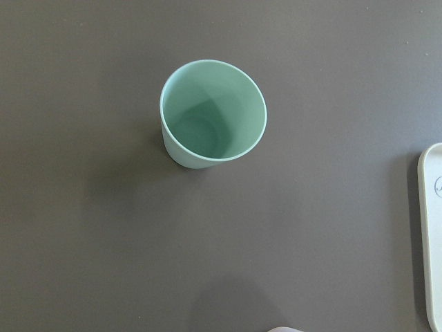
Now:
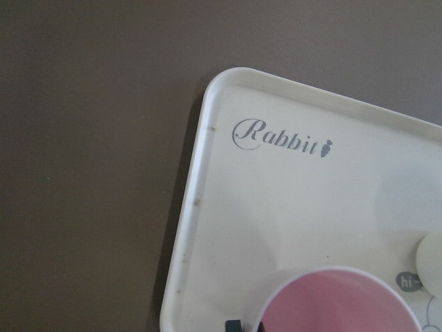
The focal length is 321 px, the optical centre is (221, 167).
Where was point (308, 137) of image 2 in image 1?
out of view
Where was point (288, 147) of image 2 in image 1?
out of view
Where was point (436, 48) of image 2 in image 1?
out of view
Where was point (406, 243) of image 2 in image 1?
out of view
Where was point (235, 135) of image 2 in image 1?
[436, 189]
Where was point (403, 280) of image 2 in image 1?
out of view
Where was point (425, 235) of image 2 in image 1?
out of view
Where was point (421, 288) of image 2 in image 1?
out of view
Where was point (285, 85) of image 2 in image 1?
out of view
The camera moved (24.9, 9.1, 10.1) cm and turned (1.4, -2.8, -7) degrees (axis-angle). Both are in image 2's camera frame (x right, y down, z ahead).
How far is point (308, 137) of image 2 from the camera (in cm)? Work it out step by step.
In image 1: out of view, so can't triangulate
Depth ≈ 27.1 cm
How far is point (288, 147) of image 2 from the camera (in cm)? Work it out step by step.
In image 1: out of view, so can't triangulate
Depth ≈ 26.5 cm
